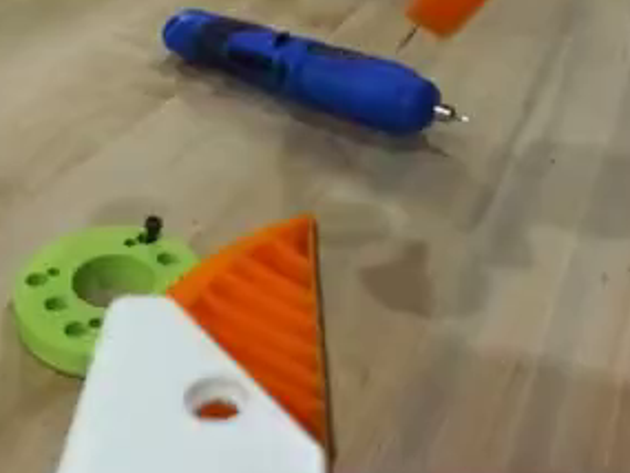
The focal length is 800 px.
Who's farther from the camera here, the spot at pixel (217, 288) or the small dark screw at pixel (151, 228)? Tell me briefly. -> I think the small dark screw at pixel (151, 228).
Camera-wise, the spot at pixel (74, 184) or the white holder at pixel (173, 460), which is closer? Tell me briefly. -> The white holder at pixel (173, 460) is the nearer one.
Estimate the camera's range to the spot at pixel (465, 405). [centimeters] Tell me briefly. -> About 36.8 centimetres.
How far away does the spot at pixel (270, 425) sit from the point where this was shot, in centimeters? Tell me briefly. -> 10.6 centimetres, roughly.
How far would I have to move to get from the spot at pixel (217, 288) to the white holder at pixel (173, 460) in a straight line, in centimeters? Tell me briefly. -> I get 4.3 centimetres.
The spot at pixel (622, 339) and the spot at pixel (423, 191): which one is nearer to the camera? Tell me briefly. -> the spot at pixel (622, 339)
